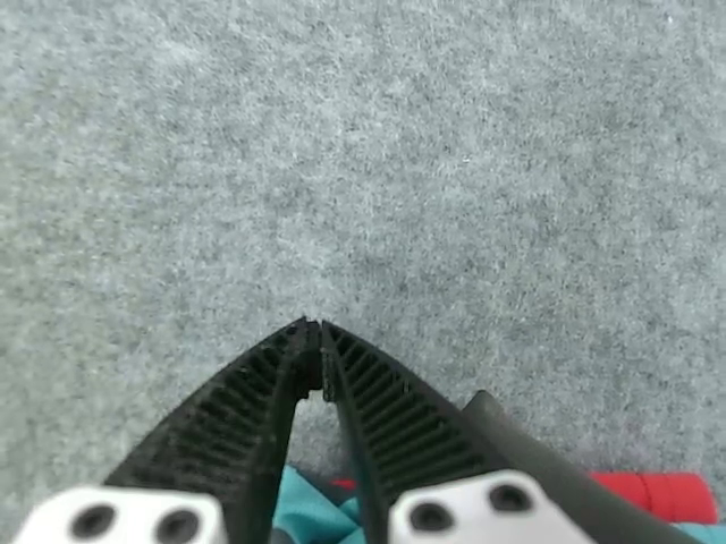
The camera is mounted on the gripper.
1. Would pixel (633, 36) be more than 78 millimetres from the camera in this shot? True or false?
true
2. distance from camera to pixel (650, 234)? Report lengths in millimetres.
around 181 millimetres
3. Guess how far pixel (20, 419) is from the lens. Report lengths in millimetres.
around 143 millimetres
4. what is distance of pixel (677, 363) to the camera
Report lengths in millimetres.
around 179 millimetres
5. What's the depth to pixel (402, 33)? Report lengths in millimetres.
around 170 millimetres
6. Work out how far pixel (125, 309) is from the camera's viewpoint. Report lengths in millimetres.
around 149 millimetres
